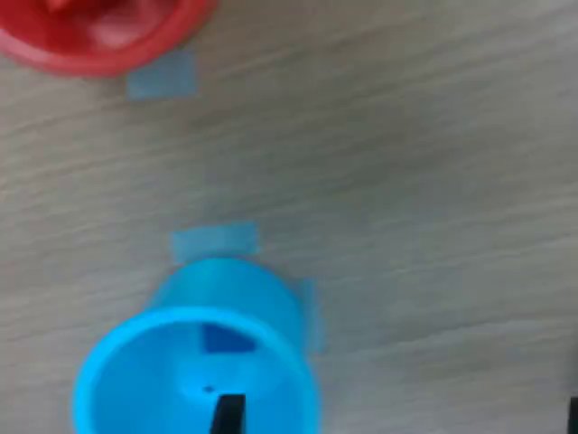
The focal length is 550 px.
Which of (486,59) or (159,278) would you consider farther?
(159,278)

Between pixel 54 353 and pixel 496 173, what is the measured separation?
24.8 centimetres

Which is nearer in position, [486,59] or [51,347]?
[486,59]

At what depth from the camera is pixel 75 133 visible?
0.265 m

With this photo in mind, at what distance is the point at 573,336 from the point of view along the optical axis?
29.0 centimetres

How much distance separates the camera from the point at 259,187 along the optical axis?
270 millimetres

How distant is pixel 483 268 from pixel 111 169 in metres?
0.191

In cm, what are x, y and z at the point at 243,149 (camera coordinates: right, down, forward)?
(-2.1, -3.3, 26.4)

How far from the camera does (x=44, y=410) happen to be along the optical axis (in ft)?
1.039

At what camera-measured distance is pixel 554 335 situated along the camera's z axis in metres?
0.290

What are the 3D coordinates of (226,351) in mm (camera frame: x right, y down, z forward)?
(-29, 63, 261)

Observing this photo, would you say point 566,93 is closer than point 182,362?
Yes

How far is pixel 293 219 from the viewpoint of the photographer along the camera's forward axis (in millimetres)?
275

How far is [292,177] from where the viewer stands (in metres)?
0.268

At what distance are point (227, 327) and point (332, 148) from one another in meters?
0.098

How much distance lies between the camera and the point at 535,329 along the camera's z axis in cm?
29.0

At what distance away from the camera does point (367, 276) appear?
0.283 metres

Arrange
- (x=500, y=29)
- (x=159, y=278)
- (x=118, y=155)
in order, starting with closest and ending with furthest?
(x=500, y=29) < (x=118, y=155) < (x=159, y=278)

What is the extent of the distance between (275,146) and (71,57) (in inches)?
4.17

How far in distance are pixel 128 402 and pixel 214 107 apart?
144mm

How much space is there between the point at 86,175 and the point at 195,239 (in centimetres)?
6.1

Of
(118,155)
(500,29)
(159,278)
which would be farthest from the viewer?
(159,278)

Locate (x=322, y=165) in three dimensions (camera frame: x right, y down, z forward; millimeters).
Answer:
(17, -25, 265)
